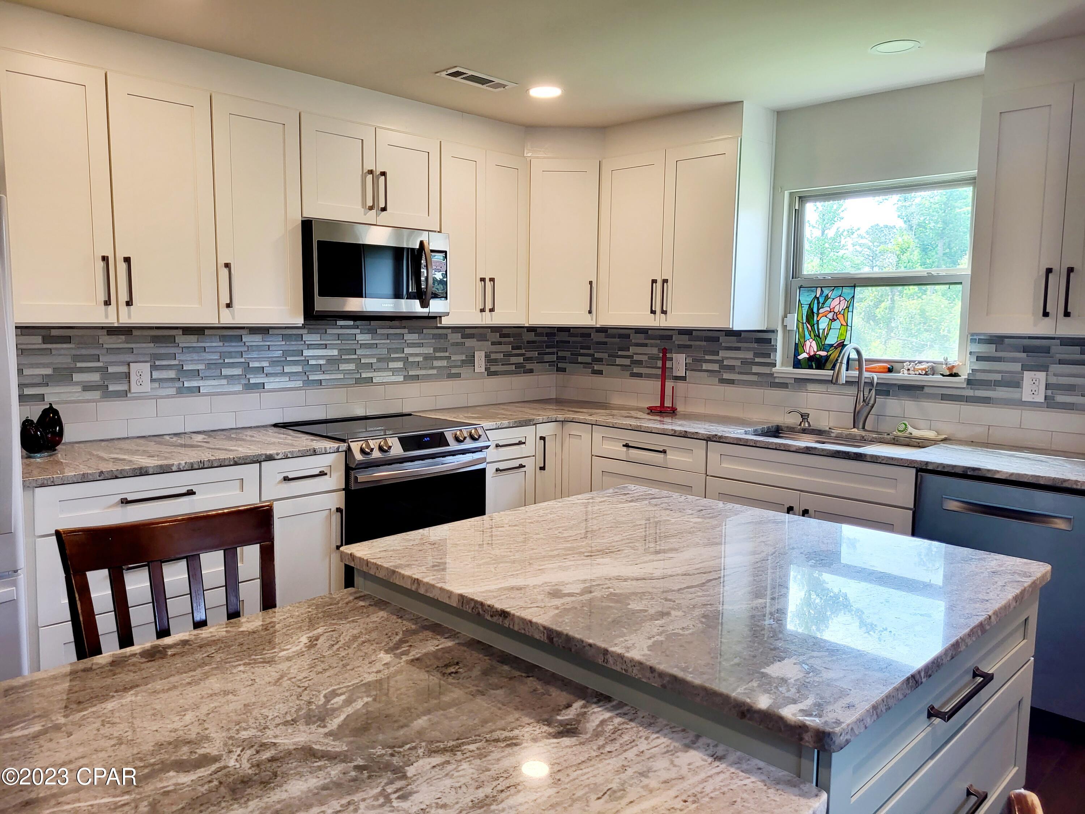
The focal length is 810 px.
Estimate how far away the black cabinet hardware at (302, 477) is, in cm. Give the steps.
Endpoints: (282, 480), (328, 472)
True size ≈ 18.2 cm
Apparent size = √((328 - 282)² + (480 - 472)²) = 47 px
Distance = focal length × true size / apparent size = 810 × 18.2 / 47 = 313.7 cm
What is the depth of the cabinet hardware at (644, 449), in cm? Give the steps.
Endpoints: (622, 445), (667, 453)
True size ≈ 22.0 cm
Apparent size = √((667 - 622)² + (453 - 445)²) = 46 px
Distance = focal length × true size / apparent size = 810 × 22.0 / 46 = 387.4 cm
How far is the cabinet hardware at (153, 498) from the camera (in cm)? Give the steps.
Endpoints: (119, 501), (195, 492)
True size ≈ 26.3 cm
Apparent size = √((195 - 119)² + (501 - 492)²) = 77 px
Distance = focal length × true size / apparent size = 810 × 26.3 / 77 = 276.7 cm
